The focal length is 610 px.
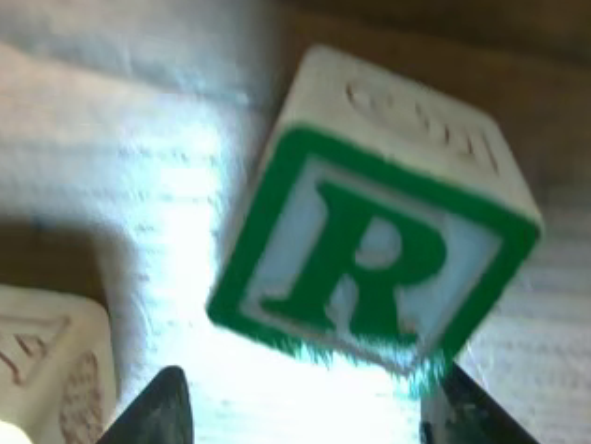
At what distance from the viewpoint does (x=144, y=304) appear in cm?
11.5

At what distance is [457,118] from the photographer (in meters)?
0.08

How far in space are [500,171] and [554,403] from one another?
0.207 ft

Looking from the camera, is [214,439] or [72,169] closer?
[72,169]

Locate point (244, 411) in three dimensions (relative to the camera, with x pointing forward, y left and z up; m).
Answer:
(0.125, 0.010, -0.038)

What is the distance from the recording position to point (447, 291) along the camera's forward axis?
0.226 feet

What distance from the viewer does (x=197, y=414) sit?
128 mm

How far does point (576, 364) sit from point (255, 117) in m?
0.07

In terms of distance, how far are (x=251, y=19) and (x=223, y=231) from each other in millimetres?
36

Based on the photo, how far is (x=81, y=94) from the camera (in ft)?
0.31

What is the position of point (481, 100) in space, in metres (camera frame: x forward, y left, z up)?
(0.088, -0.027, 0.018)

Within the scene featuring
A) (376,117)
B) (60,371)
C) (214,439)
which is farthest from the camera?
(214,439)

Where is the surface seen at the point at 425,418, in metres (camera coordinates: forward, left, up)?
(0.093, -0.020, -0.029)

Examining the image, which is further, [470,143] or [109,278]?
[109,278]

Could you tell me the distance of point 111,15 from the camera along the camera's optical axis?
8.8 cm

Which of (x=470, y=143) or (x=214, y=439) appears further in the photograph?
(x=214, y=439)

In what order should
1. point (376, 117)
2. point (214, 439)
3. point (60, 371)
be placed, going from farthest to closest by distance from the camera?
1. point (214, 439)
2. point (60, 371)
3. point (376, 117)

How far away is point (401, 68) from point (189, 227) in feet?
0.15

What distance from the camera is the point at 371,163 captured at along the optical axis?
0.06m

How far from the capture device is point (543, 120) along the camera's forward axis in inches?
3.48

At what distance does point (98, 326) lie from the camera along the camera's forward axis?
0.11 m

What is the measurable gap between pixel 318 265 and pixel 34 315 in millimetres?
66
